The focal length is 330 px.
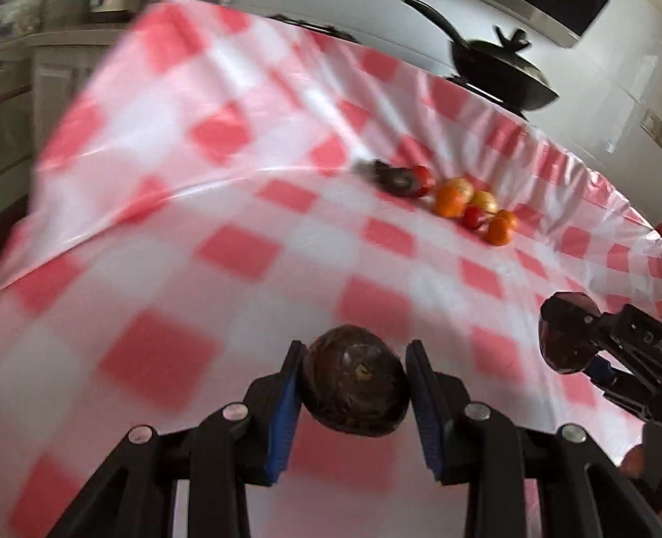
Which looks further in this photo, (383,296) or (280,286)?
(383,296)

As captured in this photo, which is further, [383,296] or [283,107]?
[283,107]

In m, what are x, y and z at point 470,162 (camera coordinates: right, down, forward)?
(0.212, -0.166, 0.452)

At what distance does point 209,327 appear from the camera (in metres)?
0.19

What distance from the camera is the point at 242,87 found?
26.5 centimetres

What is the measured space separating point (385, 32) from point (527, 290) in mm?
919

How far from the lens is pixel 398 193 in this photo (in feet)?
1.35

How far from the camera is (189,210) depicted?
262 mm

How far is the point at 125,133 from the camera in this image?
19.9 centimetres

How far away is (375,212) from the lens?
1.191 ft

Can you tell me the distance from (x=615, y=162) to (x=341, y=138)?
1.16m

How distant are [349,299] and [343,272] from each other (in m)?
0.03

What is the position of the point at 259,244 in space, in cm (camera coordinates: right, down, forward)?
(-5.7, -1.9, 25.8)

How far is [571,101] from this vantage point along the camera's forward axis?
2.554 feet

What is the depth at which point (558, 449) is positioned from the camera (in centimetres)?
5.4

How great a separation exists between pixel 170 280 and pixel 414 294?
0.19m

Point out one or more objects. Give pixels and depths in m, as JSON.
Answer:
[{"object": "small dark brown round fruit", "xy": [355, 388], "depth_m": 0.097}, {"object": "lid", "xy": [515, 59], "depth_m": 0.510}]

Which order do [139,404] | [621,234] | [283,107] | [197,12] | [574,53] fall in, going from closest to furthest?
1. [139,404]
2. [197,12]
3. [283,107]
4. [621,234]
5. [574,53]
